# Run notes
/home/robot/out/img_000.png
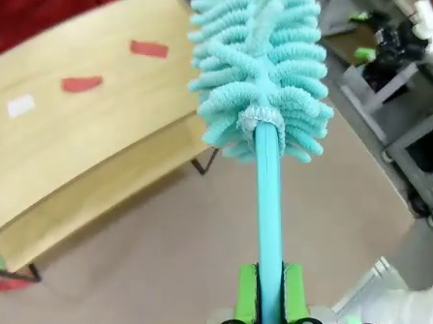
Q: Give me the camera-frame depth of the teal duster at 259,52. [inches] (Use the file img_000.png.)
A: ~6 inches
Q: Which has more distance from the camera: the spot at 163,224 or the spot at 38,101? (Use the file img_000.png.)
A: The spot at 163,224
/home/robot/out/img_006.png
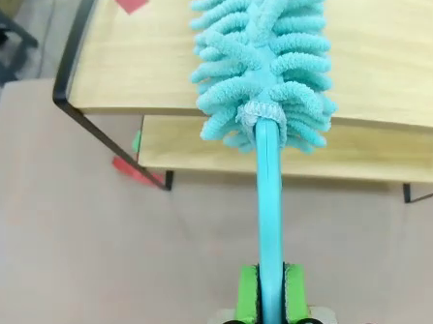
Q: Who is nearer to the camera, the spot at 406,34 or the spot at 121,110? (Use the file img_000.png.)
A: The spot at 121,110
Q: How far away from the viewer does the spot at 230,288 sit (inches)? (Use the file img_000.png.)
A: ~26 inches
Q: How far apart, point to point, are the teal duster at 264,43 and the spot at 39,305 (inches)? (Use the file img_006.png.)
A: ~23 inches
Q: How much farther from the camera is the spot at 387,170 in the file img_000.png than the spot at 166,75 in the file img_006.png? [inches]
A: 69 inches
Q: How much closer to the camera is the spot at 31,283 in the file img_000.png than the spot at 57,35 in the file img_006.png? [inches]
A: 48 inches
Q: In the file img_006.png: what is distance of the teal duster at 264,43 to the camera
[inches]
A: ~6 inches
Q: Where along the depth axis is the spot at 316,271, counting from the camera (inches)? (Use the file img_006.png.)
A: ~20 inches
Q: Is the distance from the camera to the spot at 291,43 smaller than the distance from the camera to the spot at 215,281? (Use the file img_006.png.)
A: Yes
